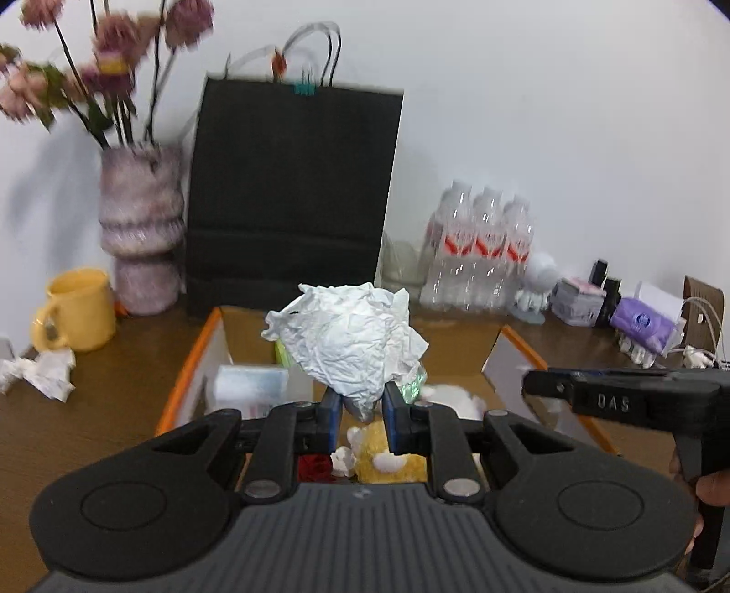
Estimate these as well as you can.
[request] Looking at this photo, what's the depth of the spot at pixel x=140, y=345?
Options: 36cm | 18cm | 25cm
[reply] 36cm
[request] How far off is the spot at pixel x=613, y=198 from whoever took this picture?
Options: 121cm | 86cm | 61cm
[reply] 61cm
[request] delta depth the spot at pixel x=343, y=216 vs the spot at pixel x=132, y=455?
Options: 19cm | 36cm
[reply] 36cm
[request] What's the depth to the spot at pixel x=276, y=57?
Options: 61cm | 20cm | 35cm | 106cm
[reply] 35cm
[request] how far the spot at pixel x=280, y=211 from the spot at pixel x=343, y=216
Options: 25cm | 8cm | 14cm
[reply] 8cm
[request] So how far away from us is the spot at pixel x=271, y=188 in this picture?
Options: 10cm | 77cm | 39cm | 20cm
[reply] 39cm
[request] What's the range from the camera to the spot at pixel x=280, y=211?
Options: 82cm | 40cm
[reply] 40cm
